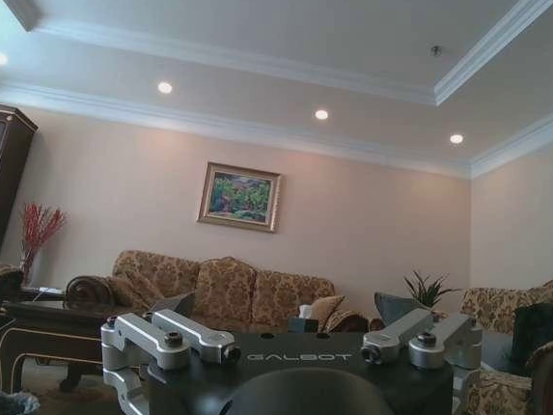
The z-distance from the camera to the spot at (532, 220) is 3.3 m.
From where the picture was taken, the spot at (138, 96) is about 3.7 m away.
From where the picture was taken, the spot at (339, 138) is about 4.1 m away.
